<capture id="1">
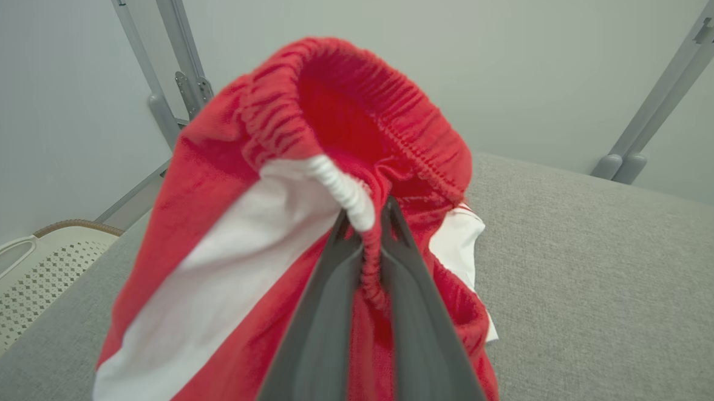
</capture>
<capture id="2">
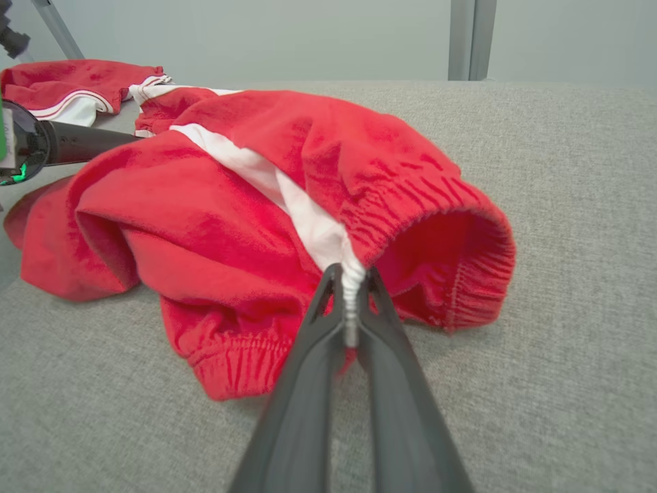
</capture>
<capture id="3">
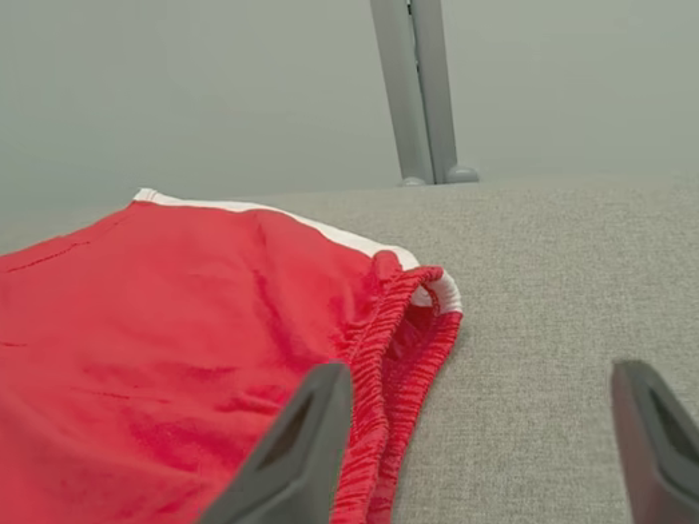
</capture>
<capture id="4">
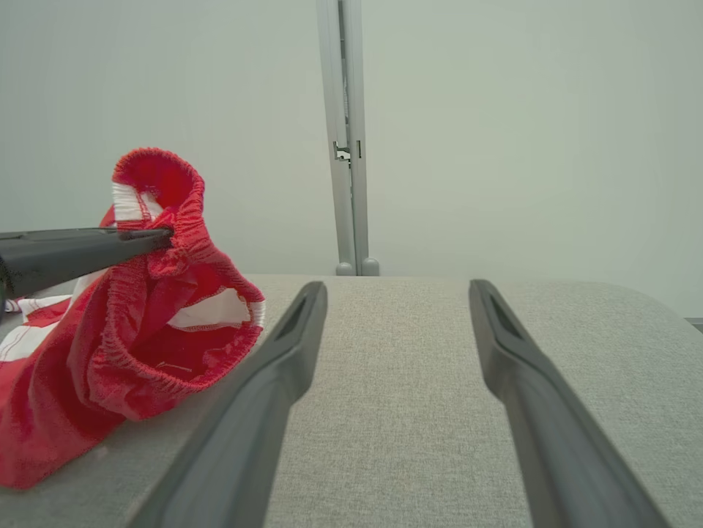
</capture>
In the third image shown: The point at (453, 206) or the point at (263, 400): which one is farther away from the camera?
point at (453, 206)
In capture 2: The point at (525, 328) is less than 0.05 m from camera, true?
No
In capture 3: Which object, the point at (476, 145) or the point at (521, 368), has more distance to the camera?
point at (476, 145)
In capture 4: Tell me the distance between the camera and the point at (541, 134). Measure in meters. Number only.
0.652
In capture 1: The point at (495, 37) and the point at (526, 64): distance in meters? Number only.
0.073
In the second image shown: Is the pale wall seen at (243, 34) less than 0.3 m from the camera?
No
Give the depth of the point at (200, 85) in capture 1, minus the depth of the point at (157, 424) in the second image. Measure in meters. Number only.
0.604
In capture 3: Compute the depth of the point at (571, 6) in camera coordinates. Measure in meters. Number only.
0.657
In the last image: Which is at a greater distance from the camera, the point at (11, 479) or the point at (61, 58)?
point at (61, 58)
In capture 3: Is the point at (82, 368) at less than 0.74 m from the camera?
Yes
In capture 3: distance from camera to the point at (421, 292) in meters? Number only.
0.269
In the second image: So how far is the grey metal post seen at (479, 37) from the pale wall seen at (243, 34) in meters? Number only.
0.446
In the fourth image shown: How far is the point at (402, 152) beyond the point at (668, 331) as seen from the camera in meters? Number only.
0.362
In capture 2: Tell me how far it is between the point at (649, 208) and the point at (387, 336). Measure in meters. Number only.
0.161
